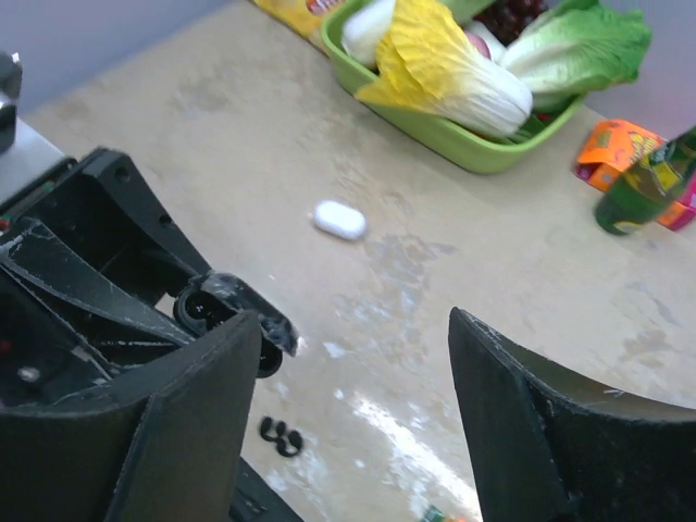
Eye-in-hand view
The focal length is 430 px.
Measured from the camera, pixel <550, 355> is 48 cm away.
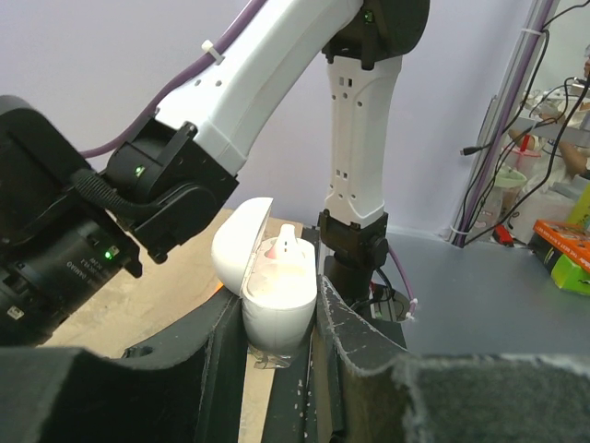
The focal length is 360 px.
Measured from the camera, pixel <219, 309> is 10 cm away.
